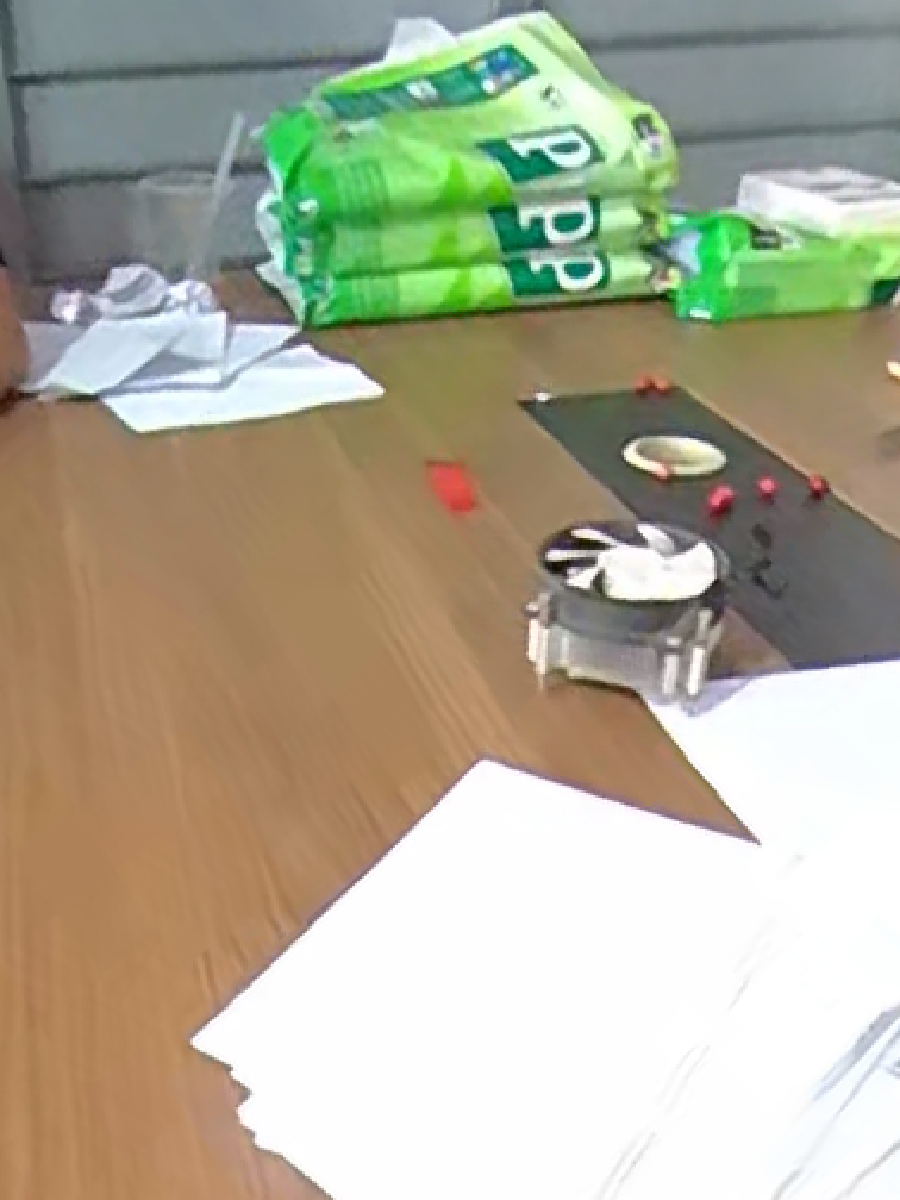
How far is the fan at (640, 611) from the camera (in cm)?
71.7
